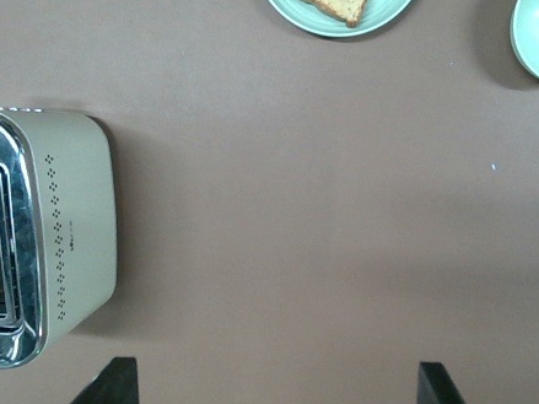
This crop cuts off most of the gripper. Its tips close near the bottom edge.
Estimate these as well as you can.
the toaster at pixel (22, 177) ahead of fingertips along the gripper's axis (cm): 26.6
the toaster up/down from approach axis (gripper frame) (cm; use signs: + is down): -6.6
the toaster left or right of hand: left
